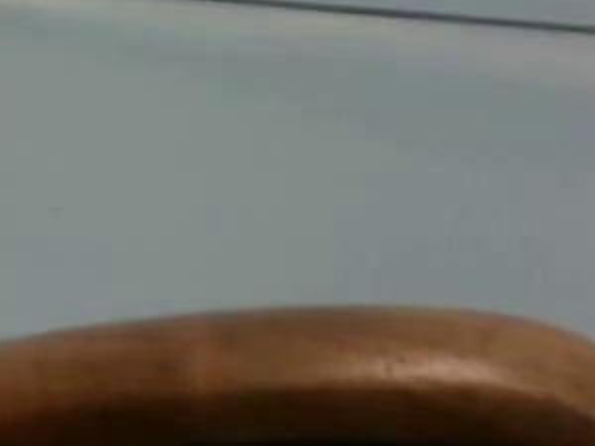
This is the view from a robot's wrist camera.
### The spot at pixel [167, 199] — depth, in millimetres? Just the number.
552

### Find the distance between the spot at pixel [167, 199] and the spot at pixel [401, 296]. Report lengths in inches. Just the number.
4.6

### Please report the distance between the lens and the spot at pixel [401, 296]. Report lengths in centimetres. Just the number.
51.8

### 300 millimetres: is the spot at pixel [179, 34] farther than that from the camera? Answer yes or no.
yes

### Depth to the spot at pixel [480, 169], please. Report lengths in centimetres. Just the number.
48.6

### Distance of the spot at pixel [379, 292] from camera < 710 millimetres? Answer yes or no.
yes

